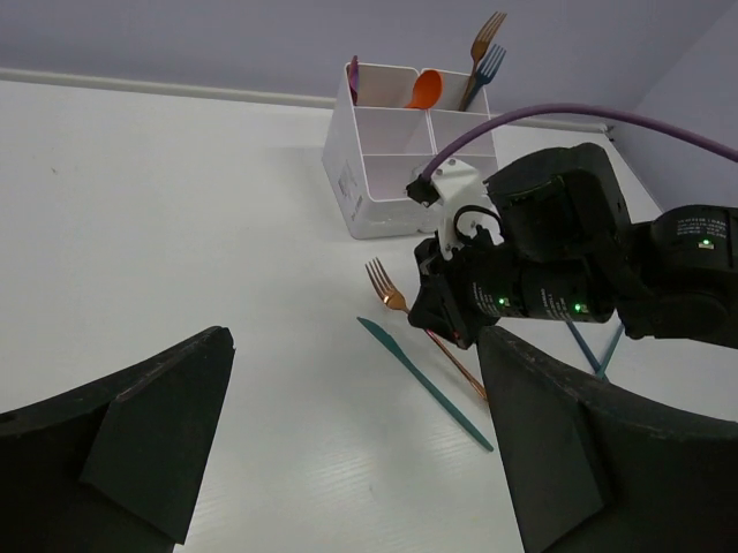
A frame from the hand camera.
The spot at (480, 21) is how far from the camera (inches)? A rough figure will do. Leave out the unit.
26
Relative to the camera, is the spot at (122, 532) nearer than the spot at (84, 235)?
Yes
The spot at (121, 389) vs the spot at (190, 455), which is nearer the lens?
spot at (121, 389)
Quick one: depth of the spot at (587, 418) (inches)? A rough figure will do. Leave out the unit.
3
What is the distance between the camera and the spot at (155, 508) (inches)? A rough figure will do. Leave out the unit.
4
